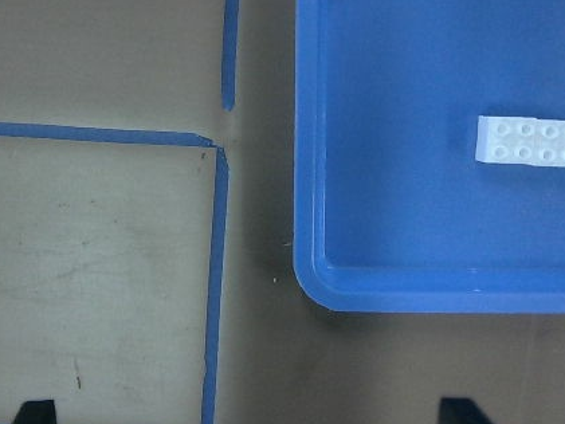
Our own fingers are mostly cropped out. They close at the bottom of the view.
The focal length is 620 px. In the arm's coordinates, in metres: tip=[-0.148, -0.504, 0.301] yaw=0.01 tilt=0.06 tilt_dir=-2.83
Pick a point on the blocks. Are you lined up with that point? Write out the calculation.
Blocks: pixel (532, 141)
Where the gripper would land: (241, 208)
Error right in the image ≈ 0.200 m
Error up in the image ≈ 0.051 m
Image right, in the arm's axes = (cos(yaw), sin(yaw)) = (cos(0.01), sin(0.01)) = (1.000, 0.010)
Image up, in the arm's axes = (-sin(yaw), cos(yaw)) = (-0.010, 1.000)
Move = error right * image right + error up * image up = 0.200 * (1.000, 0.010) + 0.051 * (-0.010, 1.000) = (0.199, 0.053) m
Goal = tip + move = (-0.148, -0.504) + (0.199, 0.053) = (0.051, -0.451) m
Distance to move = sqrt(0.199^2 + 0.053^2) = 0.206 m
Lined up (within 0.02 m)? 0.206 >= 0.02, so no
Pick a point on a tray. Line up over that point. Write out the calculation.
Tray: pixel (439, 293)
Where the gripper would land: (241, 208)
Error right in the image ≈ 0.139 m
Error up in the image ≈ -0.055 m
Image right, in the arm's axes = (cos(yaw), sin(yaw)) = (cos(0.01), sin(0.01)) = (1.000, 0.010)
Image up, in the arm's axes = (-sin(yaw), cos(yaw)) = (-0.010, 1.000)
Move = error right * image right + error up * image up = 0.139 * (1.000, 0.010) + (-0.055) * (-0.010, 1.000) = (0.140, -0.054) m
Goal = tip + move = (-0.148, -0.504) + (0.140, -0.054) = (-0.008, -0.558) m
Distance to move = sqrt(0.140^2 + (-0.054)^2) = 0.150 m
Lined up before the move (within 0.02 m)? 0.150 >= 0.02, so no
